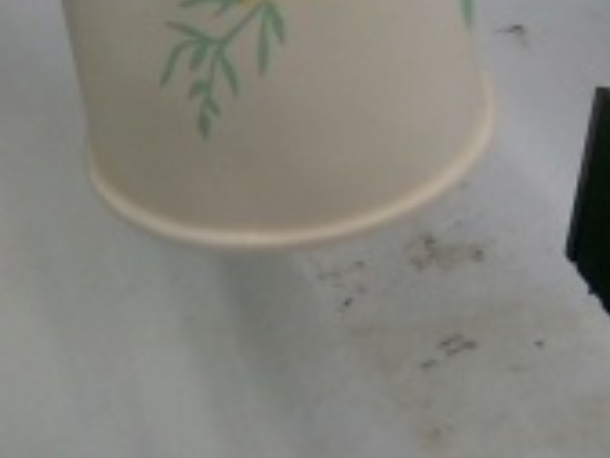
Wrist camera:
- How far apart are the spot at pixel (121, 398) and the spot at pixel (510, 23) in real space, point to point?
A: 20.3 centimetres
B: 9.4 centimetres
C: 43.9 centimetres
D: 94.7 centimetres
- A
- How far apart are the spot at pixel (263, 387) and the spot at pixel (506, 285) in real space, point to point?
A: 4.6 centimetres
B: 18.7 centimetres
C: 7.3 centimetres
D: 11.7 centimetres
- C
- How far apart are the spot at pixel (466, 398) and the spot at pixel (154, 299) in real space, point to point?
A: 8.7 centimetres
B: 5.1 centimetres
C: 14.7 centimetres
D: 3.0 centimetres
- A
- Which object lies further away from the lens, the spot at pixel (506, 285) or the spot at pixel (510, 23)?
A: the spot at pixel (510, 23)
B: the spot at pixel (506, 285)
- A
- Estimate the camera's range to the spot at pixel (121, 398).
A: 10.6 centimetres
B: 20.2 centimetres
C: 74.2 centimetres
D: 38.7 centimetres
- B
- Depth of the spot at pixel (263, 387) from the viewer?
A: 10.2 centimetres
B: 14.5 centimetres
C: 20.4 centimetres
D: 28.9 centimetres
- C
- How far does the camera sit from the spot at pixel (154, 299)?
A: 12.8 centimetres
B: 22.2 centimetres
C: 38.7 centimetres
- B
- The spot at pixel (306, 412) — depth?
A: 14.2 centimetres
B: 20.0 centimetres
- B
